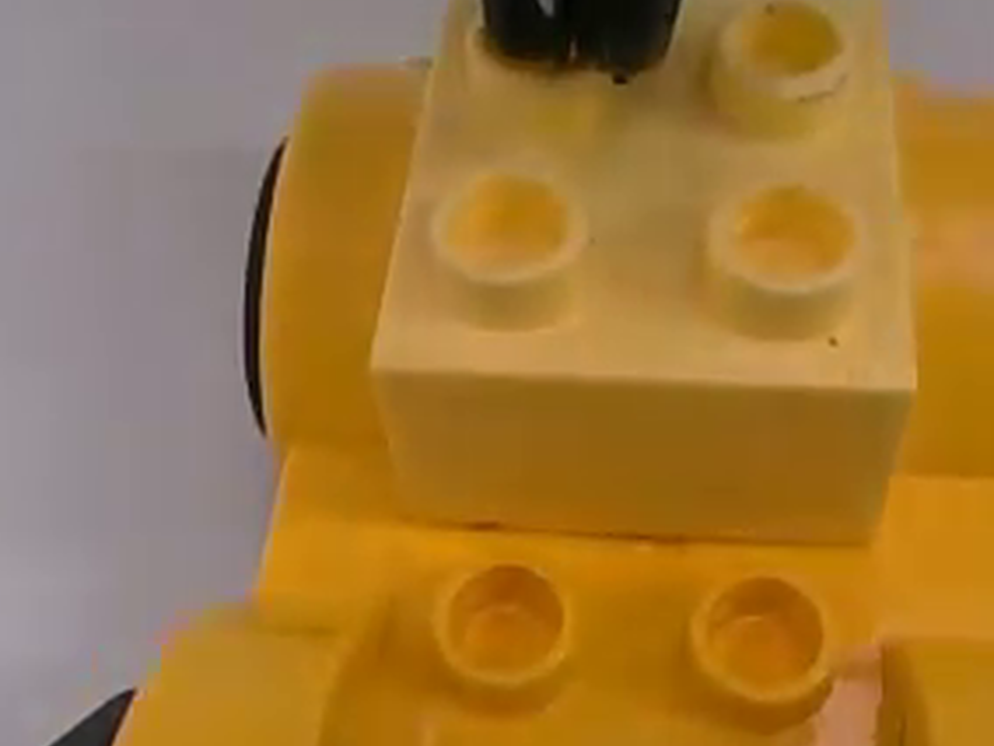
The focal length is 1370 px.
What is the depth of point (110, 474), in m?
0.117
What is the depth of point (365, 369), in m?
0.099
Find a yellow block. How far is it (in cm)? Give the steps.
Location: (645, 306)
Endpoints: (393, 264), (908, 264)
Apparent span = 908 - 393 = 515 px
True span ≈ 3.2 cm
Depth = focal length × true span / apparent span = 1370 × 3.2 / 515 = 8.5 cm
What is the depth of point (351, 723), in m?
0.082
